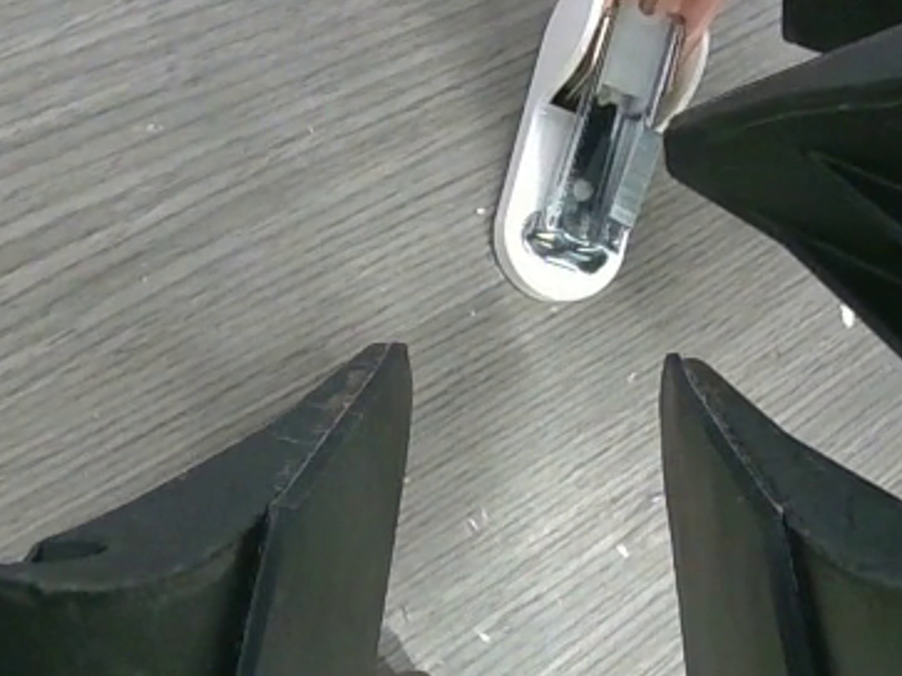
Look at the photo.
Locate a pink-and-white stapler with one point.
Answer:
(654, 33)
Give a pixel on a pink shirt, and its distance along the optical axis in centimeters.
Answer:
Pink shirt not visible.
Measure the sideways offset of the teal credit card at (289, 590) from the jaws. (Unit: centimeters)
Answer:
Not in frame.
